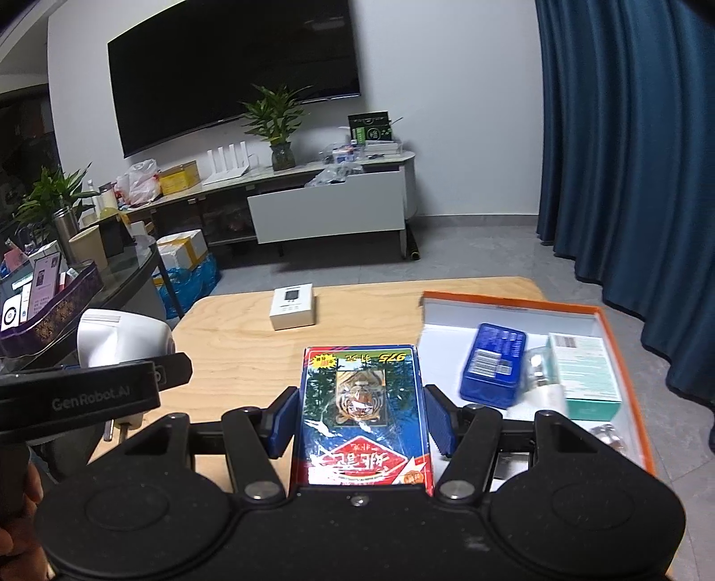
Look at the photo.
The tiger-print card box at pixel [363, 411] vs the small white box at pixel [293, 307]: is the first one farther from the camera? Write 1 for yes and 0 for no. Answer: 0
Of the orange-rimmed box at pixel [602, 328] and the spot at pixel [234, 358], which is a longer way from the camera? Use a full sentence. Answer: Checking the orange-rimmed box at pixel [602, 328] against the spot at pixel [234, 358], the farther from the camera turns out to be the spot at pixel [234, 358].
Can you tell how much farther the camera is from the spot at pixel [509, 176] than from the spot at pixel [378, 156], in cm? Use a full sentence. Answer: The difference in camera distance, the spot at pixel [509, 176] minus the spot at pixel [378, 156], is 21.2 centimetres.
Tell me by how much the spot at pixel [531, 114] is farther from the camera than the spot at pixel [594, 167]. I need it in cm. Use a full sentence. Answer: How much farther the spot at pixel [531, 114] is than the spot at pixel [594, 167] from the camera: 32.0 centimetres.
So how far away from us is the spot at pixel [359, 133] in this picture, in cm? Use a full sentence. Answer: The depth of the spot at pixel [359, 133] is 136.3 centimetres.
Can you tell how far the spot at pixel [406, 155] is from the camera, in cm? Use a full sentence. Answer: The distance between the lens and the spot at pixel [406, 155] is 127.5 centimetres.
